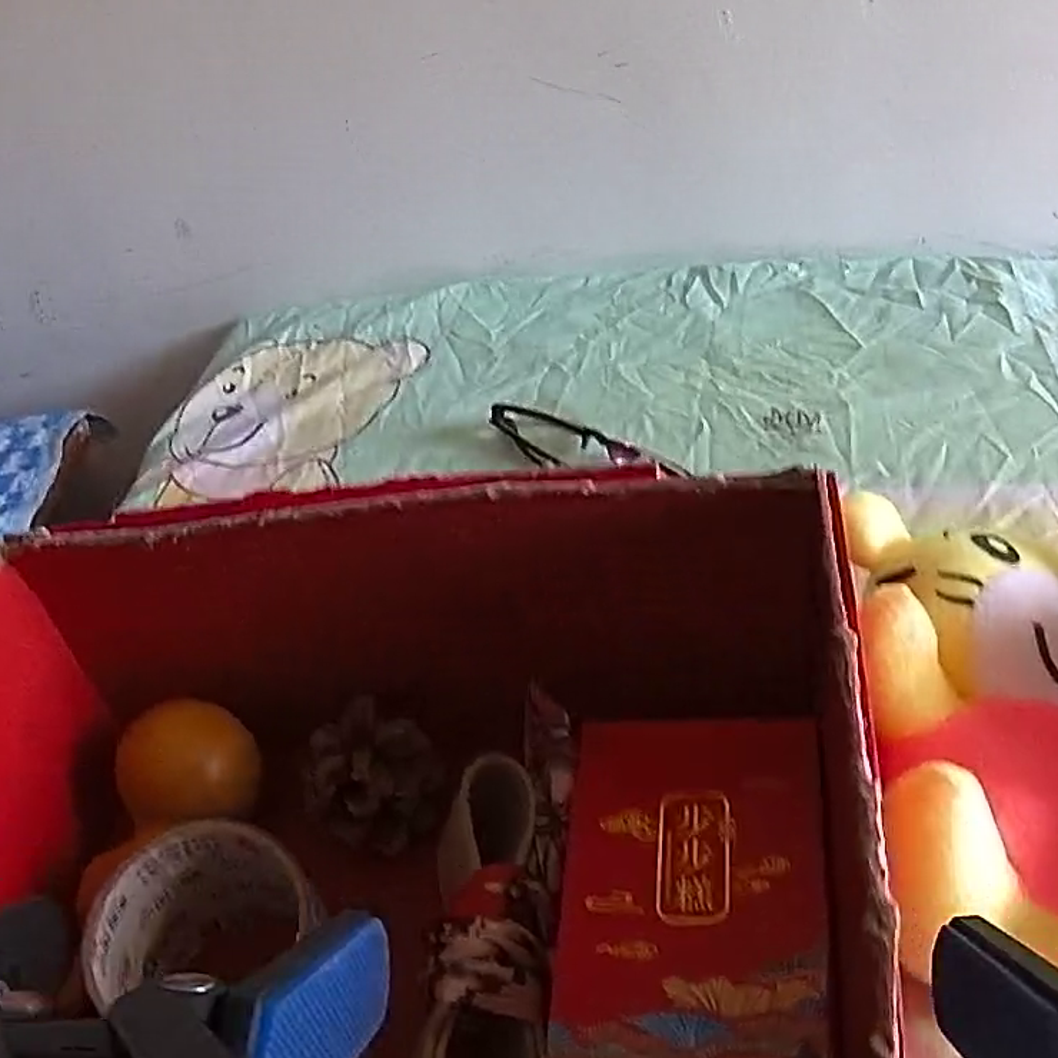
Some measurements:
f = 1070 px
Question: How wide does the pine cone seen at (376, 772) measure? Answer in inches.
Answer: 2.0 inches.

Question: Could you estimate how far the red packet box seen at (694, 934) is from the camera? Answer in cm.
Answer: 29.7 centimetres.

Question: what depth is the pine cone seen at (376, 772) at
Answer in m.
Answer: 0.344 metres.

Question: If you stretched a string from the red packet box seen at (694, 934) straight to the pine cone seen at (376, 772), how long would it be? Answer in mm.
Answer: 121 millimetres.

